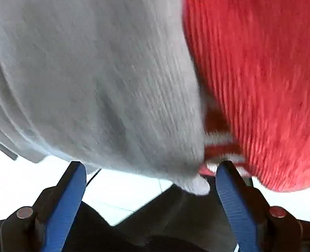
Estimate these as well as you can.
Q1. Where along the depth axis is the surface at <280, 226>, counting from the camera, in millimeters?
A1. 70 mm

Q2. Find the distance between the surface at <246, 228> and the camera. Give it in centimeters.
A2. 8.0 cm

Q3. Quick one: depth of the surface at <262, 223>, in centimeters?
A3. 7.3 cm

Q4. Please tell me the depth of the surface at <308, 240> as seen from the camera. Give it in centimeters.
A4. 6.5 cm

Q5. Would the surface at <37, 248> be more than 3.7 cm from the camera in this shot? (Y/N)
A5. Y

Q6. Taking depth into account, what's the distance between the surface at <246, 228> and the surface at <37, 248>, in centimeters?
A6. 7.6 cm

